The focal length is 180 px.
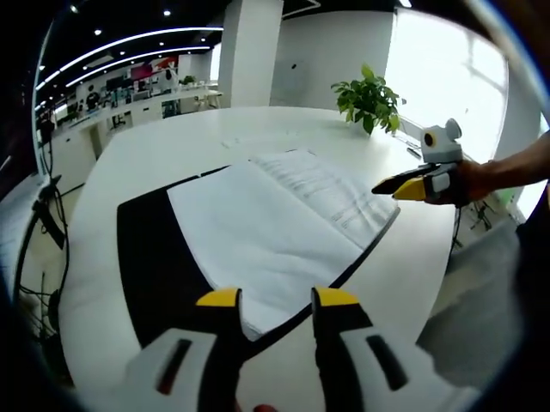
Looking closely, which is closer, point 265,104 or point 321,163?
point 321,163

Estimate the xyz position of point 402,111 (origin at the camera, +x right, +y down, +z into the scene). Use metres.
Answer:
(1.650, -1.247, 1.709)

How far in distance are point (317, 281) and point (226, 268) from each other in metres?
0.108

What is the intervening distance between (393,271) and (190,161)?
0.462m

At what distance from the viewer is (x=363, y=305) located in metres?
0.174

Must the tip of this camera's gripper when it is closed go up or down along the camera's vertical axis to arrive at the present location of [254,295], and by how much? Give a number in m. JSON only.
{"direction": "down", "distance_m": 0.037}

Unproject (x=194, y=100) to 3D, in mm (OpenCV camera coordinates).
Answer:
(-2172, -2772, 3830)

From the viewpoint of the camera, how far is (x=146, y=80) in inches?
109.01

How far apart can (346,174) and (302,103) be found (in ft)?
9.948

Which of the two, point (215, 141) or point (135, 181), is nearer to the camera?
point (135, 181)

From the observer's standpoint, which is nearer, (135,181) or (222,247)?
(222,247)

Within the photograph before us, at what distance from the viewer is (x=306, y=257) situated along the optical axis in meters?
0.220

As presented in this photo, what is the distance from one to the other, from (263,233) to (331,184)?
0.625 feet

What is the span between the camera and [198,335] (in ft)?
0.193

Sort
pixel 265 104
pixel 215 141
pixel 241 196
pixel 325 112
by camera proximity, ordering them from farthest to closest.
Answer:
pixel 265 104 → pixel 325 112 → pixel 215 141 → pixel 241 196

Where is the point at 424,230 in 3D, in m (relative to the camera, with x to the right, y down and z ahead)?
(0.315, 0.053, 0.290)

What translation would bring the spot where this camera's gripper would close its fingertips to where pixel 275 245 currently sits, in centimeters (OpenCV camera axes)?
(-0.6, -0.7, 11.4)

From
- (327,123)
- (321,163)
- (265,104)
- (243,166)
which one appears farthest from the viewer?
(265,104)

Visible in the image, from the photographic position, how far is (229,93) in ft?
7.652

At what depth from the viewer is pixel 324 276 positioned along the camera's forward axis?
0.200 metres

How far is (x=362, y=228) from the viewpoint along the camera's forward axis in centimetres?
26.5

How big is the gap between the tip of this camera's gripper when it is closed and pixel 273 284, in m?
0.078

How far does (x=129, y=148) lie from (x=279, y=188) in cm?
56.4

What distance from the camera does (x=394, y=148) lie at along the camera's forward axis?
751 mm

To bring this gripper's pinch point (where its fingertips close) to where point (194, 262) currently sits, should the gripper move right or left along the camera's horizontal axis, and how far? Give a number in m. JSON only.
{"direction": "left", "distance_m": 0.104}

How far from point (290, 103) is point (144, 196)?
3.387m

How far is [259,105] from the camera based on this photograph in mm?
2723
